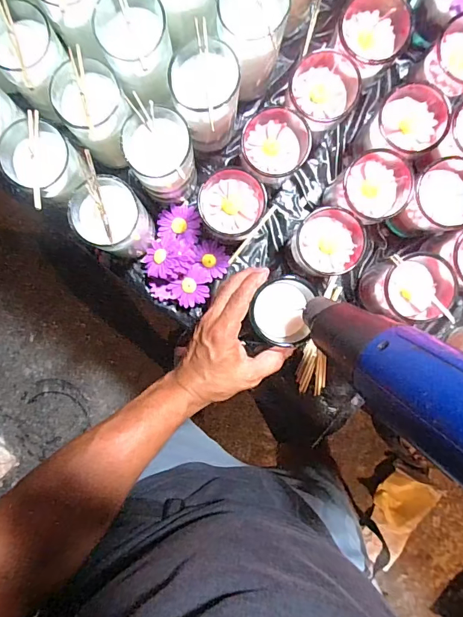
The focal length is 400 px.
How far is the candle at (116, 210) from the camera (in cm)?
43.9
